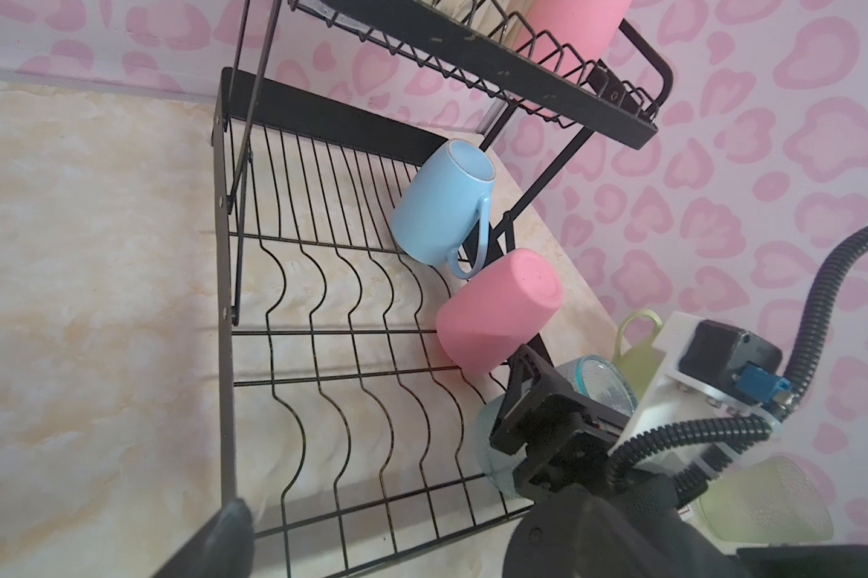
1. how far do I still have to push forward to be even with the light blue mug at pixel (445,204)
1. 8.3 in
2. 12.7 in
2.
2. I'm aiming for the light blue mug at pixel (445,204): left or right from here?
1. left
2. right
2.
